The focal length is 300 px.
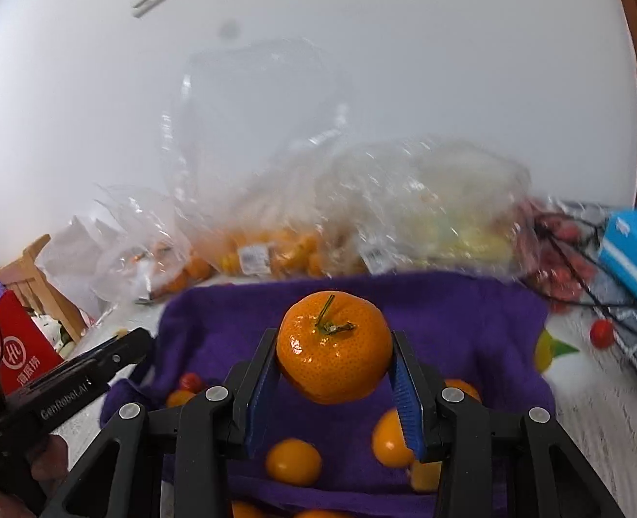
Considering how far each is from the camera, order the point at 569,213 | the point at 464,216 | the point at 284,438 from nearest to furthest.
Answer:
the point at 284,438
the point at 464,216
the point at 569,213

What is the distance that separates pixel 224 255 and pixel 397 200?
263mm

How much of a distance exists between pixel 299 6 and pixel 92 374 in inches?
18.23

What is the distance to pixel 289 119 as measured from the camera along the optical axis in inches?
10.75

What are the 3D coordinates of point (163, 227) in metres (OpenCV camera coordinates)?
(-0.172, -0.035, 0.300)

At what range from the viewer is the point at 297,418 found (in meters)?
0.206

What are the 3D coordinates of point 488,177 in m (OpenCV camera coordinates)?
(0.126, -0.061, 0.191)

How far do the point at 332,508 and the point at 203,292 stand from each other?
10.86 inches

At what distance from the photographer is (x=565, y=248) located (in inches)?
9.14

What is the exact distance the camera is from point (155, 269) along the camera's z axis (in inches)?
12.23

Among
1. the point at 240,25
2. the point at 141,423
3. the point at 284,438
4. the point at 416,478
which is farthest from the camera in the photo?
the point at 240,25

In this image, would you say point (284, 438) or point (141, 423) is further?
point (284, 438)

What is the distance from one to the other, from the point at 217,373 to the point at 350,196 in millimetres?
212

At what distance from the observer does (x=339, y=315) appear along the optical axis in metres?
0.104

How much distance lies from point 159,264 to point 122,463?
0.307 m

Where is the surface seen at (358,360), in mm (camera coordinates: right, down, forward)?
(13, 33, 93)

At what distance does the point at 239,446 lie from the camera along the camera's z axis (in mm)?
63

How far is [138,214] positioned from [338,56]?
32.7 cm

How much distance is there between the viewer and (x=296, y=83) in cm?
25.9

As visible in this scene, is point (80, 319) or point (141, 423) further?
point (80, 319)

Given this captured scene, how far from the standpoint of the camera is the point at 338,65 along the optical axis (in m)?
0.347

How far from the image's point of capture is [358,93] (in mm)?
363

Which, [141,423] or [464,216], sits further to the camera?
[464,216]
